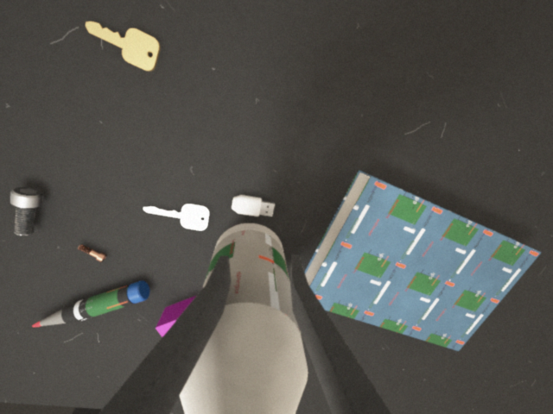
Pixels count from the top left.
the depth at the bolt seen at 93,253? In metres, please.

The bolt seen at 93,253 appears at a camera distance of 0.225m.

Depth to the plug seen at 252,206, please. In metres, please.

Looking through the camera, the plug seen at 252,206 is about 0.219m away.

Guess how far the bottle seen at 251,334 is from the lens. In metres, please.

From the lens, the bottle seen at 251,334 is about 0.116m away.

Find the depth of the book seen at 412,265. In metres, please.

From the viewpoint of this photo, the book seen at 412,265 is 0.232m away.

